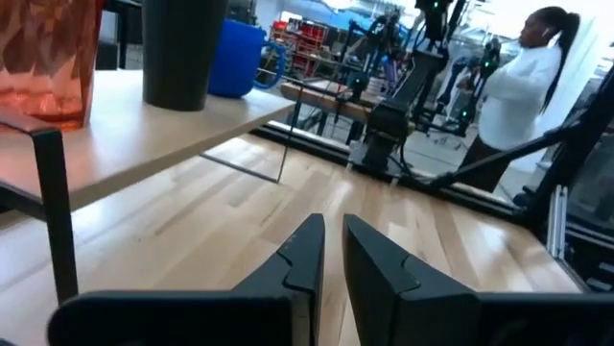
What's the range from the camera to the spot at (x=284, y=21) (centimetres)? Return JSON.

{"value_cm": 516.1}

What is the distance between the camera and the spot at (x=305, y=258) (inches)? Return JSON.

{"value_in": 2.8}

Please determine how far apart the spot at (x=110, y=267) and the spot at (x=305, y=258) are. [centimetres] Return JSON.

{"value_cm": 31.3}

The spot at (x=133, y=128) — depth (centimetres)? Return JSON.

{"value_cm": 24.1}

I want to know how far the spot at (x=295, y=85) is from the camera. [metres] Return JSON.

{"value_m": 1.904}

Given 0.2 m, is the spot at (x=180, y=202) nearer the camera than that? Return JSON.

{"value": false}

